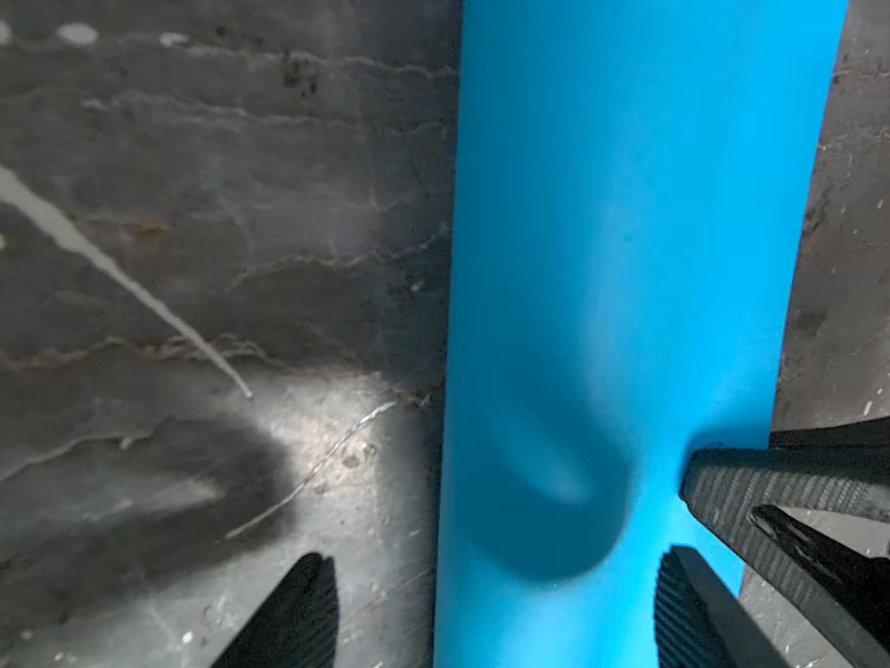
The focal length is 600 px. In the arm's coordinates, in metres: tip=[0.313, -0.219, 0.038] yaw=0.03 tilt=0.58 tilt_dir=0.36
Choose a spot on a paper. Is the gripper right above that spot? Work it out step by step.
Paper: at (624, 204)
Spot straight below the gripper: (449, 537)
Offset right in the picture ~ 0.022 m
Offset up in the picture ~ 0.056 m
Picture right, in the arm's axes = (cos(yaw), sin(yaw)) = (cos(0.03), sin(0.03)) = (1.000, 0.030)
Picture up, in the arm's axes = (-sin(yaw), cos(yaw)) = (-0.030, 1.000)
Move = offset right * picture right + offset up * picture up = 0.022 * (1.000, 0.030) + 0.056 * (-0.030, 1.000) = (0.020, 0.057) m
Target = tip + move = (0.313, -0.219) + (0.020, 0.057) = (0.333, -0.162) m
Length of the move = sqrt(0.020**2 + 0.057**2) = 0.060 m
Lined up (within 0.02 m)? 0.060 >= 0.02, so no
